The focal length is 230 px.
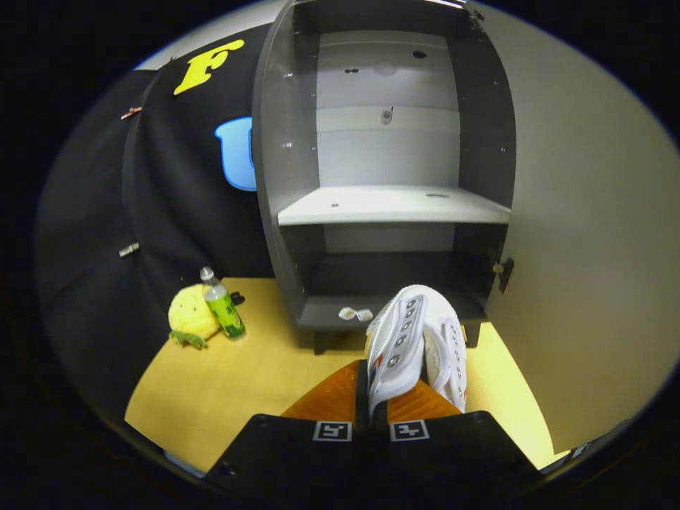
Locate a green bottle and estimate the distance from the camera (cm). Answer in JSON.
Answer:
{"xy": [222, 304], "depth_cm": 44.9}

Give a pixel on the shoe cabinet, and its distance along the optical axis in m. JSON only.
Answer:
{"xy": [384, 178], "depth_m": 0.524}

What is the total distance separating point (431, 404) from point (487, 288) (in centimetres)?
34.8

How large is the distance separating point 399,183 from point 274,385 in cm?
58.1

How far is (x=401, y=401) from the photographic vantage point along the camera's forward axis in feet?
0.273

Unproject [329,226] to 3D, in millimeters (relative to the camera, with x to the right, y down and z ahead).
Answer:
(-28, -86, 605)

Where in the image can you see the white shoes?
(413, 340)

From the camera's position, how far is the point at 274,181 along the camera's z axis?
11.62 inches

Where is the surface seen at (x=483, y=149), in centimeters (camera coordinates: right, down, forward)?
(25.8, -23.4, 33.2)

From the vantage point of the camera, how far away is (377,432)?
0.202ft

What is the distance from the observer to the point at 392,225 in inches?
23.02

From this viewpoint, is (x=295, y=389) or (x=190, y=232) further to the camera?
(x=190, y=232)

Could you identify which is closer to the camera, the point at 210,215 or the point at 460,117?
the point at 460,117

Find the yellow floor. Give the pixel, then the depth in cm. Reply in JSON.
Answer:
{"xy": [232, 383], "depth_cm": 37.3}

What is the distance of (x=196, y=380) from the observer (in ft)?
1.208

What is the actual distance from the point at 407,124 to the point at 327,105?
0.660 ft

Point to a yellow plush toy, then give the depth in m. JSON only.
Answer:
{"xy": [192, 316], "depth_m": 0.465}

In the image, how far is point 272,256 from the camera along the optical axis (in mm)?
323

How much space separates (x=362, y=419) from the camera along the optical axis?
0.238 ft

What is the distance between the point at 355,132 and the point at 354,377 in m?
0.551

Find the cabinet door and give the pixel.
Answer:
(594,234)

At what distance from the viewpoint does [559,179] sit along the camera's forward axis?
14.9 cm

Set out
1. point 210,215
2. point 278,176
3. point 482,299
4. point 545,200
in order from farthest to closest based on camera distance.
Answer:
point 210,215 > point 482,299 > point 278,176 > point 545,200
